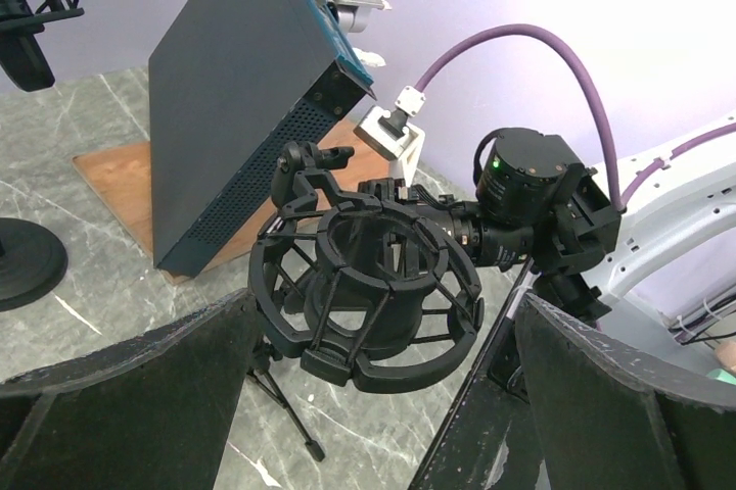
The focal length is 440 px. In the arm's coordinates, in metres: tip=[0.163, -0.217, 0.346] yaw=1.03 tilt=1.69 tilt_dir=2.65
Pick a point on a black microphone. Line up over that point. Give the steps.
Black microphone: at (5, 20)
Going straight down, the gripper lands at: (350, 359)
Offset right in the picture ≈ -0.211 m
Offset up in the picture ≈ 0.158 m
Picture right, in the arm's axes = (cos(yaw), sin(yaw)) = (cos(1.03), sin(1.03)) = (0.515, 0.857)
Picture up, in the arm's axes = (-sin(yaw), cos(yaw)) = (-0.857, 0.515)
Move = offset right · picture right + offset up · picture up = -0.211 · (0.515, 0.857) + 0.158 · (-0.857, 0.515) = (-0.244, -0.099) m
Goal = tip + move = (0.163, -0.217) + (-0.244, -0.099) = (-0.081, -0.316) m
Distance to move = √((-0.244)² + (-0.099)²) = 0.263 m
Lined up before moving (within 0.02 m)? 0.263 ≥ 0.02, so no
